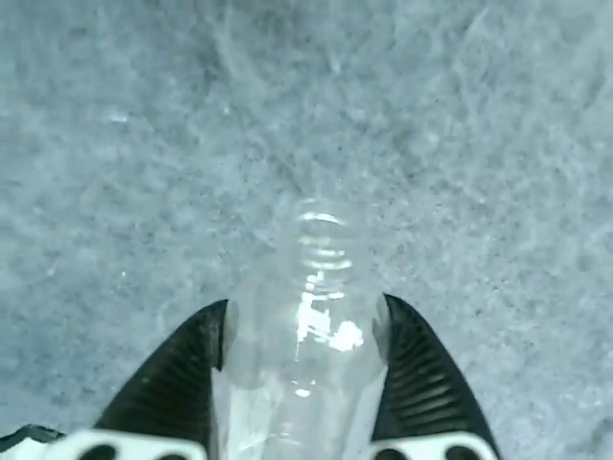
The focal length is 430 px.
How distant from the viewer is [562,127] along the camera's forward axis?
0.15 m

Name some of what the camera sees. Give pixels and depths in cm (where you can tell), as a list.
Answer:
- clear bottle [321,288]
- grey worktop [116,144]: 14.6 cm

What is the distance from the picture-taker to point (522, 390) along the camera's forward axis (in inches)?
7.47

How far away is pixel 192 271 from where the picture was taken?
162 mm

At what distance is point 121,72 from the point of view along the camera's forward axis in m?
0.14

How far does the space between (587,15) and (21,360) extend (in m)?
0.24

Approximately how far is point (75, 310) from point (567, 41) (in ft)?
0.66

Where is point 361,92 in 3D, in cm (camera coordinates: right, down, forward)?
(1.5, -4.7, 14.6)

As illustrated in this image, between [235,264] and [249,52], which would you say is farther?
[235,264]

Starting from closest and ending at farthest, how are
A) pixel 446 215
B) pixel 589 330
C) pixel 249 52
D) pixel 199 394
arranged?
pixel 199 394 < pixel 249 52 < pixel 446 215 < pixel 589 330

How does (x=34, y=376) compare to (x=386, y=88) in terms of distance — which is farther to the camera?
(x=34, y=376)

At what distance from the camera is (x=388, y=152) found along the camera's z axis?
0.15 metres

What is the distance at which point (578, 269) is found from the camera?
0.566ft

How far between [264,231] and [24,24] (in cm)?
10.0

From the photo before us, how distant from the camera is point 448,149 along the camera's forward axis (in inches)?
6.06

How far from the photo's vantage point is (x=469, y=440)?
77mm

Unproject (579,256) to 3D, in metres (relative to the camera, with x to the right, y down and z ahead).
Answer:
(0.103, 0.010, 0.171)

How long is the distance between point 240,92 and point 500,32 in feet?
0.29
